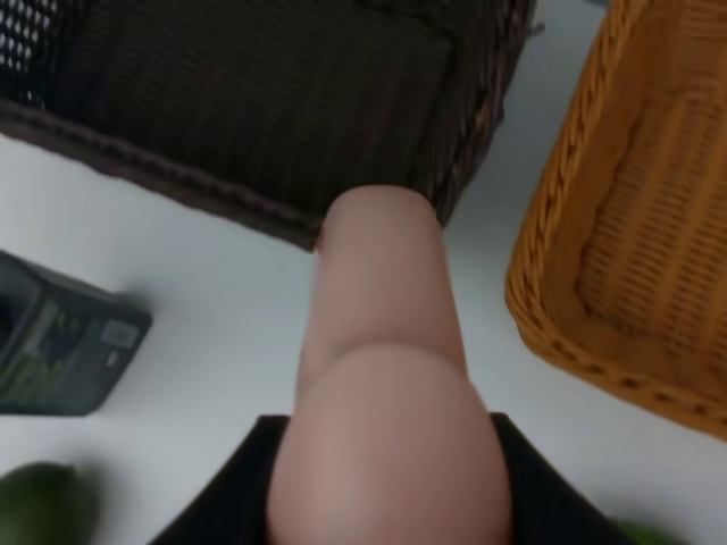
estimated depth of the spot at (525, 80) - 39.3 cm
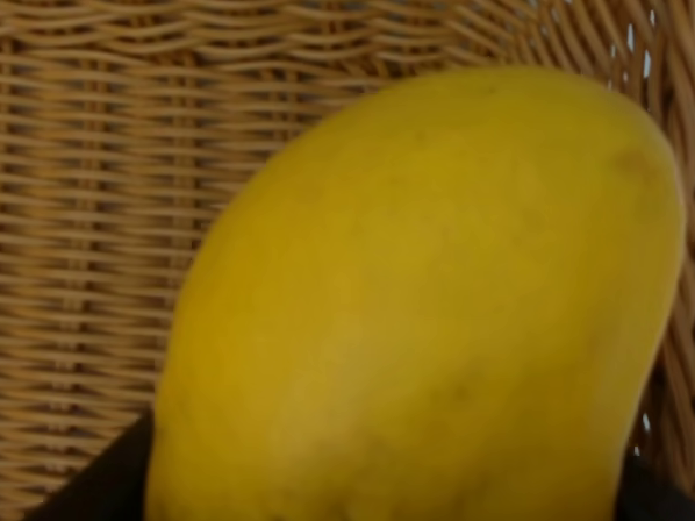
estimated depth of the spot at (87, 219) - 17.7 cm
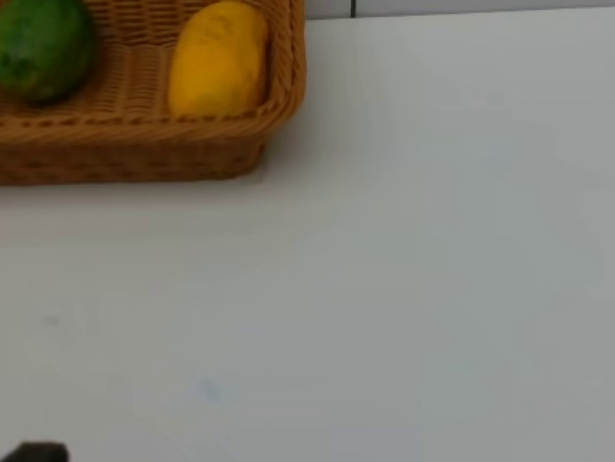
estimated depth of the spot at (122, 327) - 45.8 cm
